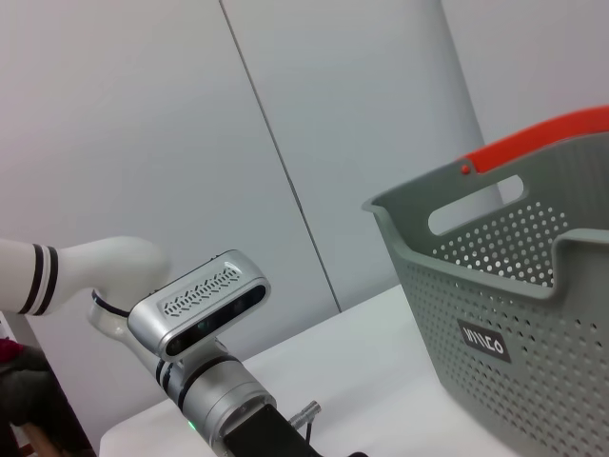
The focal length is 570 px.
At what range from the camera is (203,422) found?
0.428m

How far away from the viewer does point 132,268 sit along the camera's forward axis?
0.533 metres

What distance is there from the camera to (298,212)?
854 millimetres

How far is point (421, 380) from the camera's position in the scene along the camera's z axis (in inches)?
23.29

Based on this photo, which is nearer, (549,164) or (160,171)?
(549,164)

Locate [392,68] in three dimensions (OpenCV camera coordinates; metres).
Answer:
(0.123, -0.243, 0.866)

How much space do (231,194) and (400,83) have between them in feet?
1.000

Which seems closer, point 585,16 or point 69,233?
point 585,16

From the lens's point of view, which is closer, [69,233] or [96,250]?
[96,250]

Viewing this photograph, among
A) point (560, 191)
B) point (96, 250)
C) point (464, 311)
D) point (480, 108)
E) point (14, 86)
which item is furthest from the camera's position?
point (480, 108)

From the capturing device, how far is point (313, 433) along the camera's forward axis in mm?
571

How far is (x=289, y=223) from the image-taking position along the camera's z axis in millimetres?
852

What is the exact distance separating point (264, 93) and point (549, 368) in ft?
1.941

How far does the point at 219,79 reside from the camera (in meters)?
0.803

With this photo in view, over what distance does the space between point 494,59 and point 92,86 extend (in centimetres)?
53.7

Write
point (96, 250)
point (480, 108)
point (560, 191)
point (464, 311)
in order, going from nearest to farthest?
point (464, 311), point (96, 250), point (560, 191), point (480, 108)

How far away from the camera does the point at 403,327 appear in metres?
0.730

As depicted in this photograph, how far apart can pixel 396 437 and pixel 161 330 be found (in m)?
0.240

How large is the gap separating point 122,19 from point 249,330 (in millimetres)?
461

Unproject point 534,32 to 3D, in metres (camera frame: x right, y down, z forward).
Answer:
(0.272, -0.240, 0.708)

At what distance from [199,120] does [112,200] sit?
16.0 centimetres

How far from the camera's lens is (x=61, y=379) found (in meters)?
0.791

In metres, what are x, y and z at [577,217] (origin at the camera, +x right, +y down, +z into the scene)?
(0.279, -0.013, 0.608)
